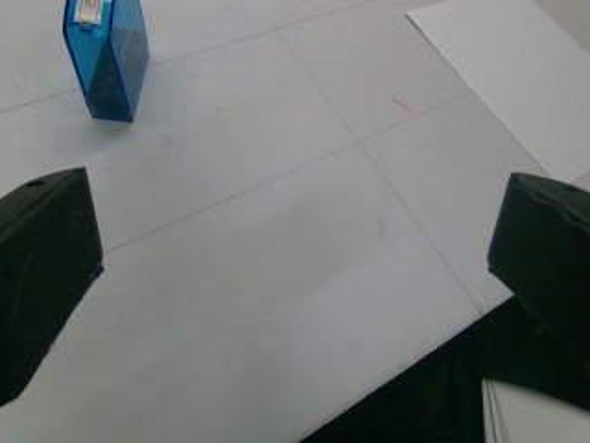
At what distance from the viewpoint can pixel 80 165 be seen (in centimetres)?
18.4

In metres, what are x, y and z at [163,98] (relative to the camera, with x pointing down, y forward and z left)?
(-0.065, 0.209, 0.071)

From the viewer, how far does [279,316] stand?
0.571ft

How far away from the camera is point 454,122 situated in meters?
0.241

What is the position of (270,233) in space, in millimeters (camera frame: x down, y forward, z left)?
(6, 189, 12)

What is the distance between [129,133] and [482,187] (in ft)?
0.621

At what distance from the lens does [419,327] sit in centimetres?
18.6

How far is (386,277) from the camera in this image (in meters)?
0.192

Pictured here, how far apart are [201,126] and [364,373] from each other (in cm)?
14.3

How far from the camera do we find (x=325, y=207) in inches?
7.92

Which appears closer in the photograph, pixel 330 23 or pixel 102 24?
pixel 102 24

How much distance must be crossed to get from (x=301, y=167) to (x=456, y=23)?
0.167 meters

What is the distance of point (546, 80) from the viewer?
0.892 ft

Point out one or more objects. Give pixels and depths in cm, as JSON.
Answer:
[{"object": "blue box", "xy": [107, 56], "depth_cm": 16.2}]

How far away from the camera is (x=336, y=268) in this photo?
0.620ft

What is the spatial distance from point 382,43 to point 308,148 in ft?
0.325

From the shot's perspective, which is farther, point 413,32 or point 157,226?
point 413,32

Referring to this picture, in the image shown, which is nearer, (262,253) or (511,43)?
(262,253)
